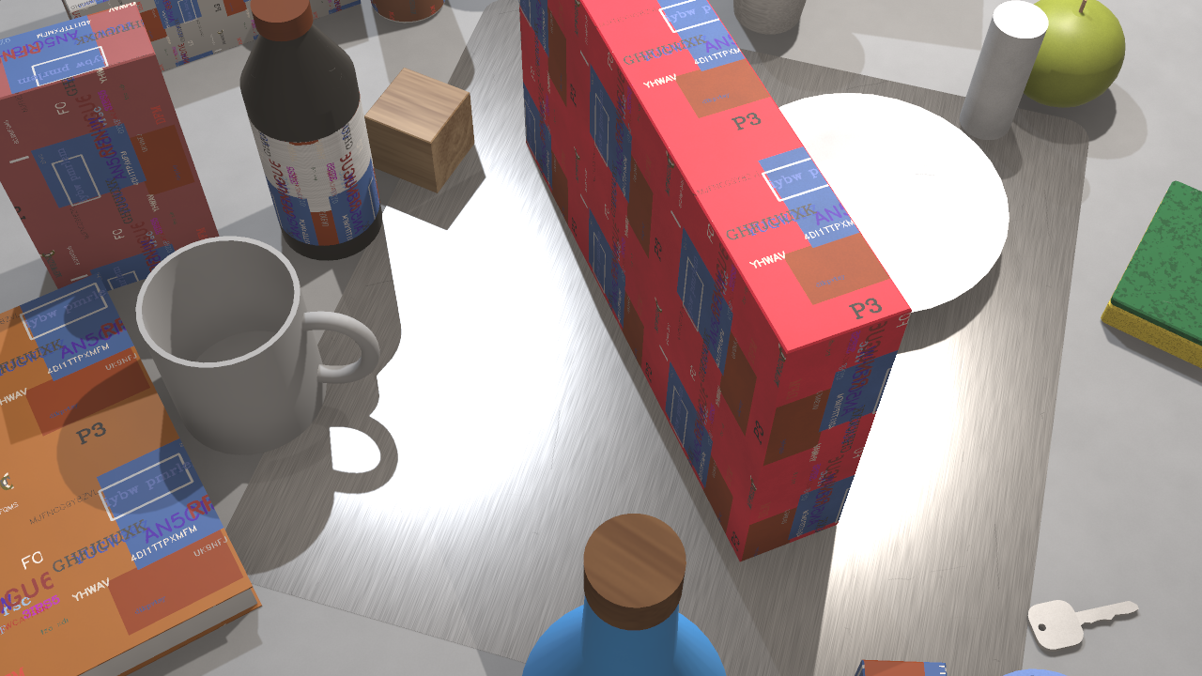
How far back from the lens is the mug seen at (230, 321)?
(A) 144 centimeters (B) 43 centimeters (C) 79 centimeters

C

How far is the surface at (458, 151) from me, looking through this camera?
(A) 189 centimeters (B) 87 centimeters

B

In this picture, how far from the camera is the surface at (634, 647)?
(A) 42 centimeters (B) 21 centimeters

A

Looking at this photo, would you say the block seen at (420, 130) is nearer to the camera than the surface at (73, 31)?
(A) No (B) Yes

A

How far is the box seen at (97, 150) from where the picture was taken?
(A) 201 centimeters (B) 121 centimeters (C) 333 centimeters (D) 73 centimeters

D

